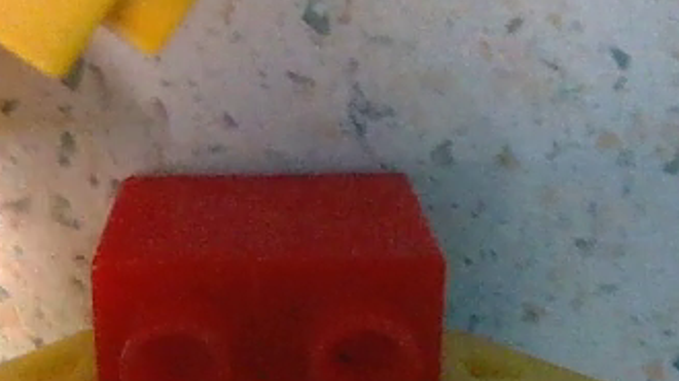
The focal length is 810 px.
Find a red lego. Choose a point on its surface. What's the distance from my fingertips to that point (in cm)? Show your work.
Where the fingertips would meet: pixel (272, 373), depth ≈ 9.3 cm
Red lego: pixel (268, 307), depth ≈ 7.0 cm
Ahead = object depth − fingertip depth = 7.0 − 9.3 = -2.3 cm
Right of the fingertips ≈ -0.1 cm
Down from the fingertips ≈ -1.4 cm
Straight-line distance = √(ahead² + right² + down²) = √((-2.3)² + (-0.1)² + (-1.4)²) = 2.7 cm
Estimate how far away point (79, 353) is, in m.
0.083
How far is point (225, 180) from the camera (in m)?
0.087
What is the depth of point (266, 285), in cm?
7.0
